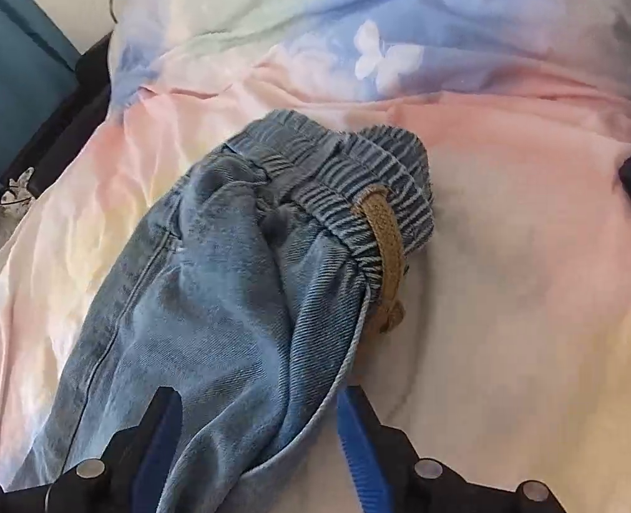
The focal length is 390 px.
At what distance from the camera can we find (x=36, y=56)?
1.206 metres

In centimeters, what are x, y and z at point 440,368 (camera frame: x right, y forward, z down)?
(6.8, 19.1, 5.7)

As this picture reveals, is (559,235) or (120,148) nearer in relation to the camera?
(559,235)

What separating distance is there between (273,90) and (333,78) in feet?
0.282

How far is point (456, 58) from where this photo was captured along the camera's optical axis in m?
0.274

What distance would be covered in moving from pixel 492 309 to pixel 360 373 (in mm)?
83

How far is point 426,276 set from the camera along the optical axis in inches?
8.64

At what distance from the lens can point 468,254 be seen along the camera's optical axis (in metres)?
0.215

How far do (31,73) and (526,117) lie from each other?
1.836 m

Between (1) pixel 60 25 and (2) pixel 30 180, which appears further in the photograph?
(1) pixel 60 25

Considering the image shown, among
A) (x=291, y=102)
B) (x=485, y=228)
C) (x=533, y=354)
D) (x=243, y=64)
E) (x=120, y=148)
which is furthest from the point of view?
(x=120, y=148)

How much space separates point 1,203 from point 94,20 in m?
0.841

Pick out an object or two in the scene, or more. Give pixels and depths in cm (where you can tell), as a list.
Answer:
- jeans (221, 274)
- bedspread (527, 376): 17.0 cm

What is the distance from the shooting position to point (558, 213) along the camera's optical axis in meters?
0.201

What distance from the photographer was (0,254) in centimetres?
52.6

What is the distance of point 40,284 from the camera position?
0.431 m

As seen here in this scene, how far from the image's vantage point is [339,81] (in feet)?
1.095

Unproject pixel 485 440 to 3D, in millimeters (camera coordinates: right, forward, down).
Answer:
(89, 162, 88)
